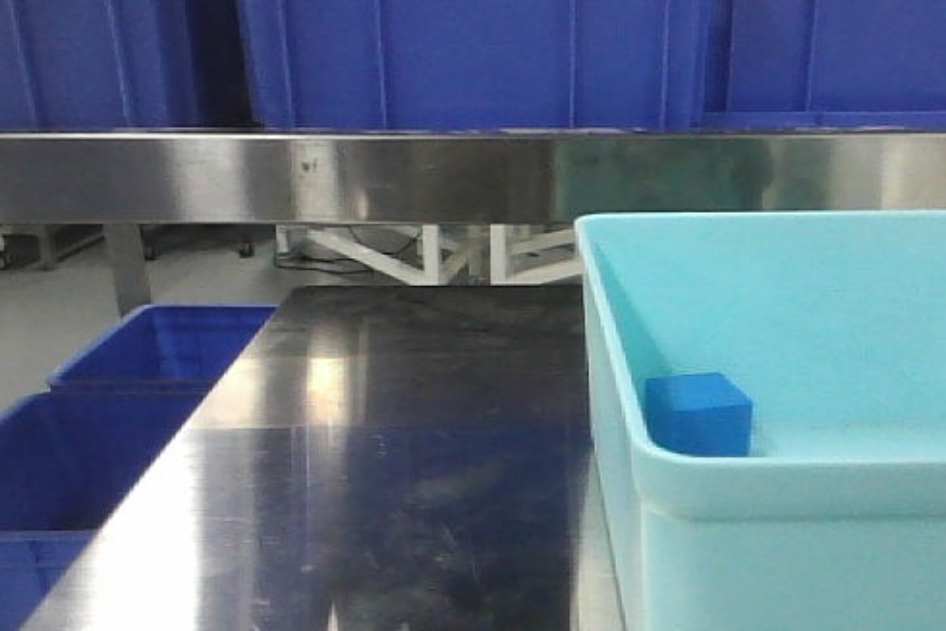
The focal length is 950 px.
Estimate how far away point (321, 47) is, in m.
0.681
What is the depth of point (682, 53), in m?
0.686
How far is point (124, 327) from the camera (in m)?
1.380
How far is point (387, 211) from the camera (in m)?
0.641
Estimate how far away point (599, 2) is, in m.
0.675
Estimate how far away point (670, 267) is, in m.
0.419
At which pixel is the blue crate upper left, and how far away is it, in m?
(16, 45), 0.657 m
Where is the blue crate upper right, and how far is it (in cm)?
(784, 45), 78.3 cm
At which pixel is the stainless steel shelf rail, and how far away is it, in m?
(192, 178), 0.633 m
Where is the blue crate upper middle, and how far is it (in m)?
(327, 47), 0.681 m
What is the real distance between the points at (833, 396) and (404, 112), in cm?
41.3
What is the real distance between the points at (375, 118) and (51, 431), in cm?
65.7
